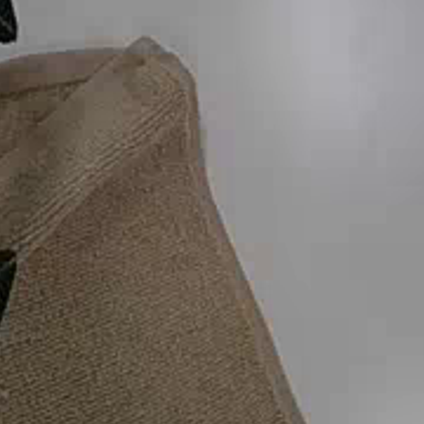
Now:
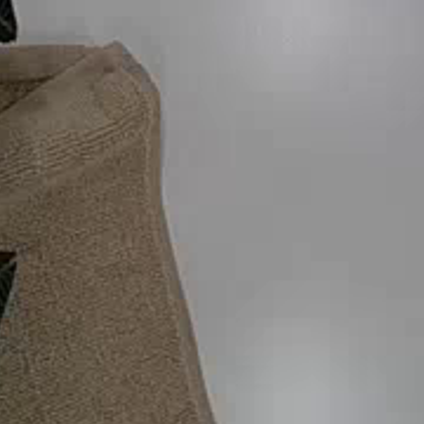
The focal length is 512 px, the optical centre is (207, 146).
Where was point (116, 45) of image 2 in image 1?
[144, 39]
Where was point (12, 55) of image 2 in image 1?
[46, 60]
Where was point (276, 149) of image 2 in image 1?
[321, 132]
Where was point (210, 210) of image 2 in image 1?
[263, 198]
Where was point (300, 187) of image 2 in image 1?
[353, 169]
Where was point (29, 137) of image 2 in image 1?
[71, 132]
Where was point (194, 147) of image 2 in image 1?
[235, 136]
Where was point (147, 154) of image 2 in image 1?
[188, 141]
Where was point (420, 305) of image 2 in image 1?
out of view
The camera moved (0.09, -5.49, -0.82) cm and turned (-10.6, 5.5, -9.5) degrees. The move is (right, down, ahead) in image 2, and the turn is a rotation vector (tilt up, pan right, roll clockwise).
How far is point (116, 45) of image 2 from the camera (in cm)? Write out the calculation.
Same point in image 1: (144, 39)
Lens distortion: small
Without the rotation = (144, 39) rotated by (10.6, -5.5, 9.5) degrees = (116, -81)
Shift in y = -81 - 45 = -126 px
Pixels from centre = -81 - 146 = -227 px
Depth = (focal length · move down - pixels from centre · move ahead) / shift = (512 · (-5.49) - (-227) · (-0.82)) / (-126) = (-2810.88 - 186.14) / (-126) = -2997.02 / (-126) = 23.8 cm
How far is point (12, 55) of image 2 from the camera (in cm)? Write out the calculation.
Same point in image 1: (46, 60)
Lens distortion: small
Without the rotation = (46, 60) rotated by (10.6, -5.5, 9.5) degrees = (6, -79)
Shift in y = -79 - 55 = -134 px
Pixels from centre = -79 - 146 = -225 px
Depth = (focal length · move down - pixels from centre · move ahead) / shift = (512 · (-5.49) - (-225) · (-0.82)) / (-134) = (-2810.88 - 184.5) / (-134) = -2995.38 / (-134) = 22.4 cm
